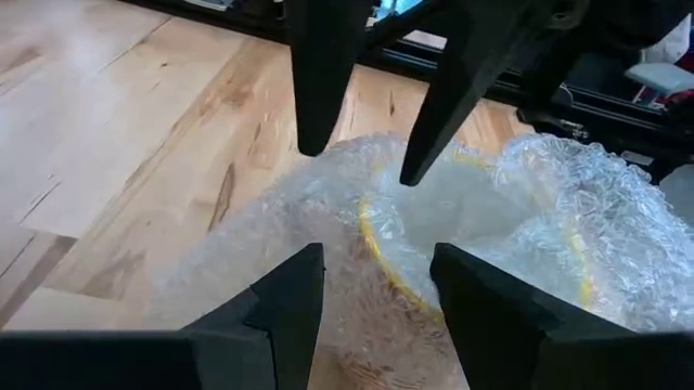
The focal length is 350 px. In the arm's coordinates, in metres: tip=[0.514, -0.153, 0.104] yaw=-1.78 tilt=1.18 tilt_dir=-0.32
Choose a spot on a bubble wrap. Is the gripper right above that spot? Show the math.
Bubble wrap: pixel (536, 222)
Where the gripper would land: (382, 260)
Error right in the picture ≈ 0.063 m
Error up in the picture ≈ 0.026 m
Picture right, in the arm's axes = (cos(yaw), sin(yaw)) = (cos(-1.78), sin(-1.78)) = (-0.208, -0.978)
Picture up, in the arm's axes = (-sin(yaw), cos(yaw)) = (0.978, -0.208)
Move = error right * picture right + error up * picture up = 0.063 * (-0.208, -0.978) + 0.026 * (0.978, -0.208) = (0.012, -0.067) m
New position = tip + move = (0.514, -0.153) + (0.012, -0.067) = (0.526, -0.220) m
Distance to move = sqrt(0.012^2 + (-0.067)^2) = 0.068 m
Lined up (within 0.02 m)? 0.068 >= 0.02, so no
